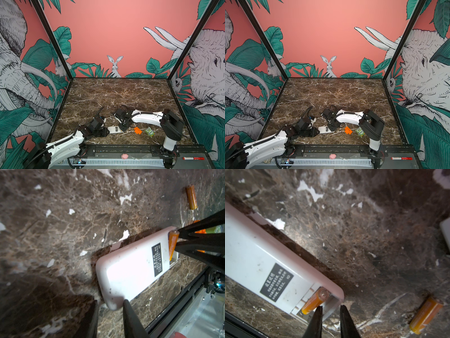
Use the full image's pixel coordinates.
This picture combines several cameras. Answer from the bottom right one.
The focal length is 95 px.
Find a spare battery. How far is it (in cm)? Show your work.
Pixel: (426, 313)
Opposite edges: (411, 330), (437, 299)
Span in the image = sqrt((437 - 411)^2 + (330 - 299)^2) = 40 px
Real span ≈ 4.4 cm
Depth = focal length * real span / span in the image = 95 * 4.4 / 40 = 10.5 cm
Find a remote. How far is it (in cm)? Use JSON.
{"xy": [244, 250], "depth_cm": 7.4}
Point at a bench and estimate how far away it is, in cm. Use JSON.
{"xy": [357, 234], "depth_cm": 8.1}
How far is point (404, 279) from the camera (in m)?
0.09
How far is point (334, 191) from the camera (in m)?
0.07
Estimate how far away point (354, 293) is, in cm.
10.3
